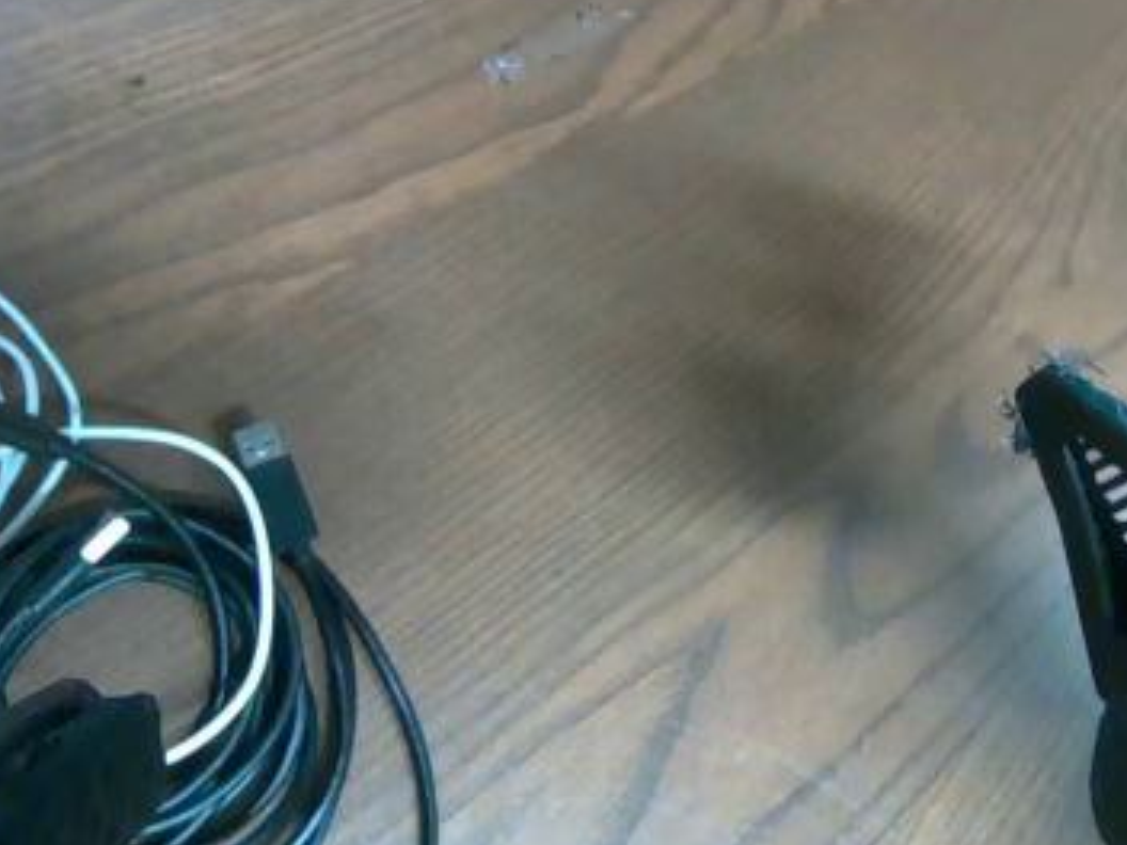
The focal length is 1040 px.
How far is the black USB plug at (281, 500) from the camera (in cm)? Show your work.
Physical span: about 4.1 cm
Edges: (253, 426), (300, 548)
Apparent span = sqrt((300 - 253)^2 + (548 - 426)^2) = 131 px
Depth = focal length * physical span / apparent span = 1040 * 4.1 / 131 = 32.5 cm
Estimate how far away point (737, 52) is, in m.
0.483
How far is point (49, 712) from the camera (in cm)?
8.1
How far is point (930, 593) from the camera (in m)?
0.408
